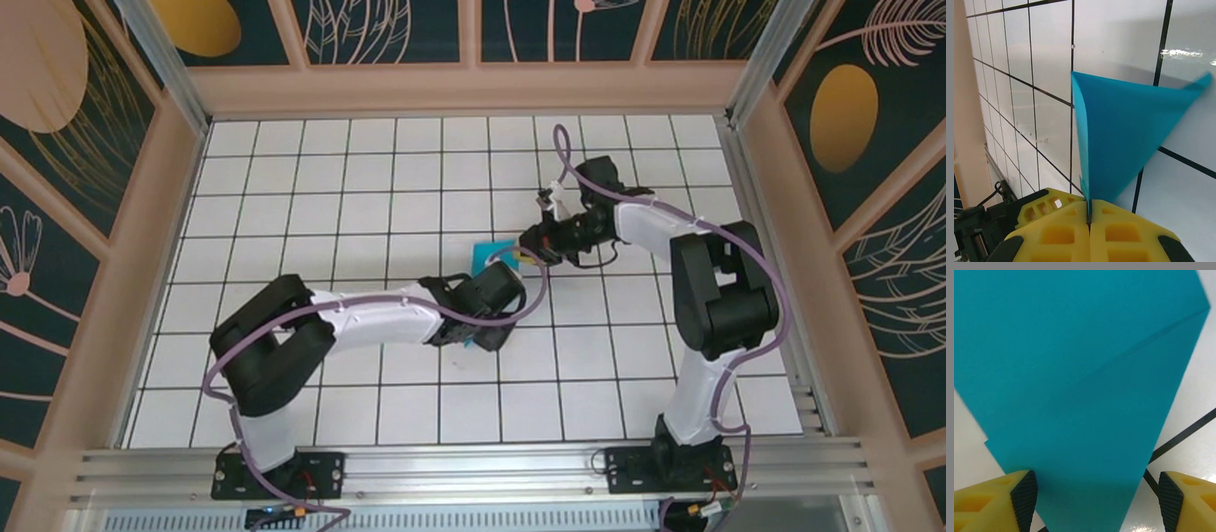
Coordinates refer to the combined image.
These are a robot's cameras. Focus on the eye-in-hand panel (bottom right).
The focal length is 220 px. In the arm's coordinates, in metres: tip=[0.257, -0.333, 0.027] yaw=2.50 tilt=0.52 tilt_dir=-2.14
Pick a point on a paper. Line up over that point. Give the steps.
Paper: pixel (1068, 380)
Going straight down, the gripper lands at: (1098, 470)
Error right in the picture: about -0.015 m
Error up in the picture: about 0.047 m
Picture right, in the arm's axes = (cos(yaw), sin(yaw)) = (cos(2.50), sin(2.50)) = (-0.801, 0.598)
Picture up, in the arm's axes = (-sin(yaw), cos(yaw)) = (-0.598, -0.801)
Move = error right * picture right + error up * picture up = -0.015 * (-0.801, 0.598) + 0.047 * (-0.598, -0.801) = (-0.016, -0.047) m
New position = tip + move = (0.257, -0.333) + (-0.016, -0.047) = (0.241, -0.380) m
Length of the move = sqrt((-0.016)^2 + (-0.047)^2) = 0.050 m
Lined up to begin with (within 0.02 m)? 0.050 >= 0.02, so no
